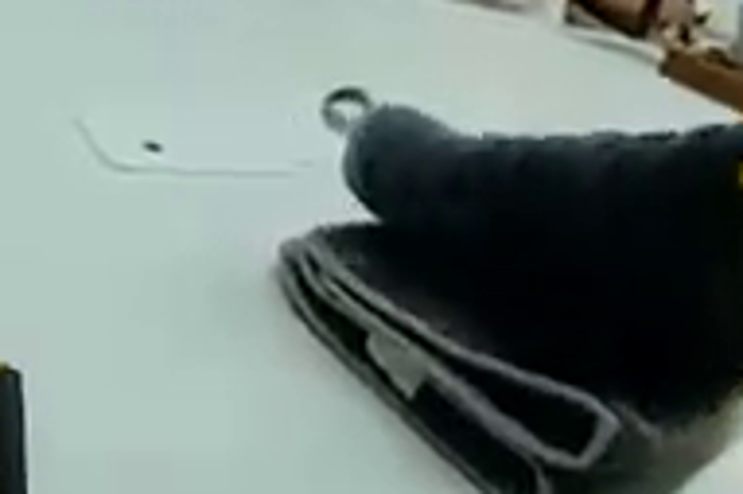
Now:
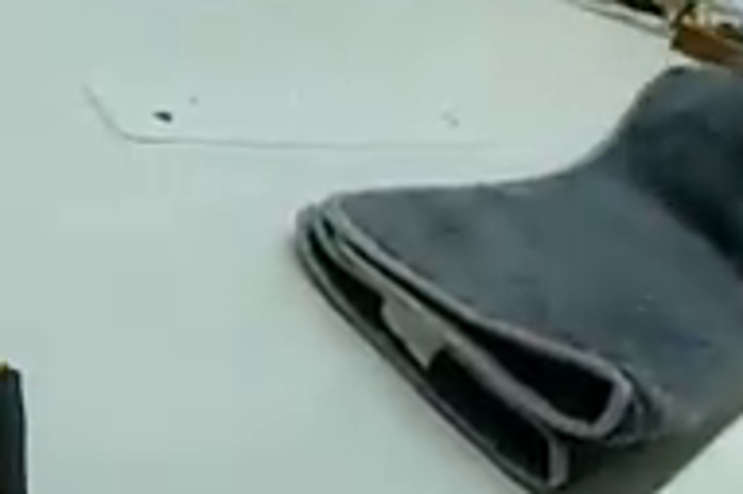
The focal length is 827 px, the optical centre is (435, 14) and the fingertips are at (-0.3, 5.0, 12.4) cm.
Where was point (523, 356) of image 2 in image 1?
[507, 388]
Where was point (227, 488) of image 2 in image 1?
out of view
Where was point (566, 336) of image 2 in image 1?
[548, 369]
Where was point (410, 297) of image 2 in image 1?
[393, 331]
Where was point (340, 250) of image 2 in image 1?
[324, 284]
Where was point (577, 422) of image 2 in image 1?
[562, 453]
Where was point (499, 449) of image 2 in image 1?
[486, 478]
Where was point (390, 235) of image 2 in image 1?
[374, 269]
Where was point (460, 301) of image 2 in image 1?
[443, 334]
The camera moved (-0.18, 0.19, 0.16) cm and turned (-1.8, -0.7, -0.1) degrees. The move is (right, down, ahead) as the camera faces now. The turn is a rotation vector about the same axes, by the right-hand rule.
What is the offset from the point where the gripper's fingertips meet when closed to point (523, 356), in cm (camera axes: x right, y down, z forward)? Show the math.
Match in image 1: (507, 388)
Lens distortion: too large to triangulate
Depth ≈ 24.6 cm
Right of the camera ≈ 2.8 cm
Down from the camera ≈ 10.9 cm
Offset = (right, down, depth) − fingertips = (2.8, 10.9, 24.6) − (-0.3, 5.0, 12.4) = (3.1, 5.9, 12.2) cm
Would the fingertips close on that exact spot? no
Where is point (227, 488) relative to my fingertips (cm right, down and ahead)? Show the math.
Match in image 1: out of view, so can't triangulate
Depth ≈ 18.7 cm
Right of the camera ≈ -5.5 cm
Down from the camera ≈ 12.5 cm
Offset = (right, down, depth) − fingertips = (-5.5, 12.5, 18.7) − (-0.3, 5.0, 12.4) = (-5.2, 7.5, 6.3) cm
Would the fingertips close on that exact spot? no
